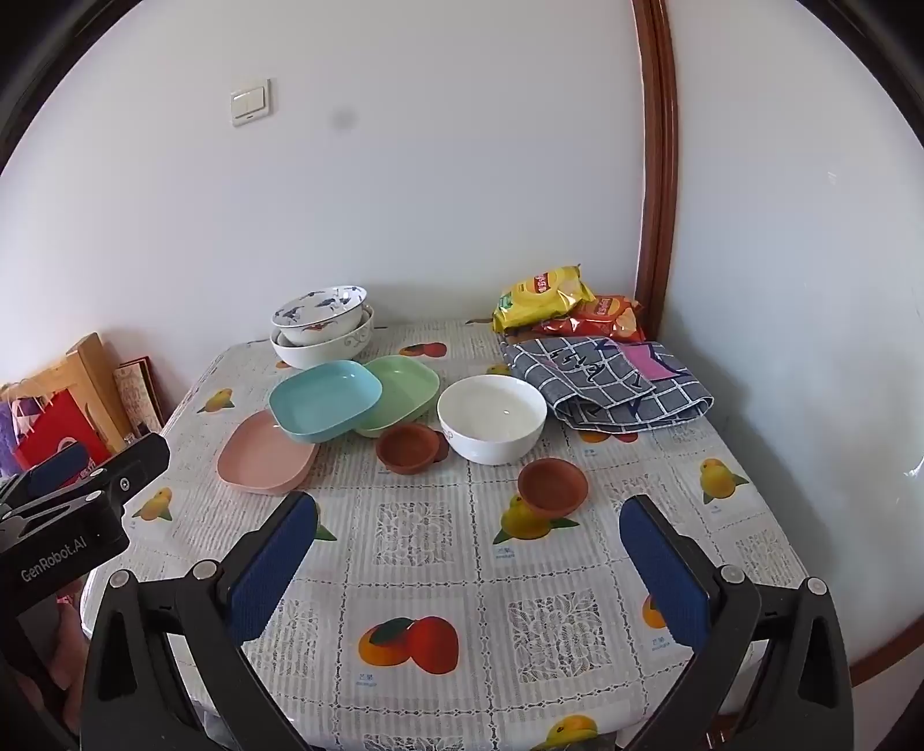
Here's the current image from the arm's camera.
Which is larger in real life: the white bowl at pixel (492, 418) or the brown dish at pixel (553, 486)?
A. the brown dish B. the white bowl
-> B. the white bowl
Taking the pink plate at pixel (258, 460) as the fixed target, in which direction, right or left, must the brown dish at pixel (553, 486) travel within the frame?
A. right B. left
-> B. left
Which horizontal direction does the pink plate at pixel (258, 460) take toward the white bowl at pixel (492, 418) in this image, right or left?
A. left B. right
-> B. right
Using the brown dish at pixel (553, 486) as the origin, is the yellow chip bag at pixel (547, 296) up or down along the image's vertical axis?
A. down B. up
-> B. up
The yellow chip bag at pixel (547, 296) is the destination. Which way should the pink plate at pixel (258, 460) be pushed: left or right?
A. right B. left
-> A. right
